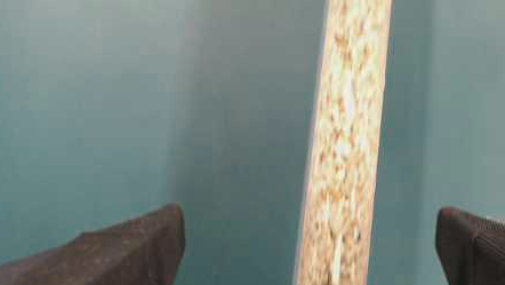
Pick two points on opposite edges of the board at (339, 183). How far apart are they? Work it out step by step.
Real size ≈ 1.7 cm
Edges: (305, 181), (375, 187)
Apparent size = √((375 - 305)² + (187 - 181)²) = 70 px
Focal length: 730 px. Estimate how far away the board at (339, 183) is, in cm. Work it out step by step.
Distance = focal length · real size / apparent size = 730 · 1.7 / 70 = 17.7 cm
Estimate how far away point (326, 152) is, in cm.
17.5
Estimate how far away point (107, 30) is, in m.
0.230
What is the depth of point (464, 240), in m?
0.144
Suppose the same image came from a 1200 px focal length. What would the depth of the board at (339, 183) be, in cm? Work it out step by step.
Distance = focal length · real size / apparent size = 1200 · 1.7 / 70 = 29.1 cm
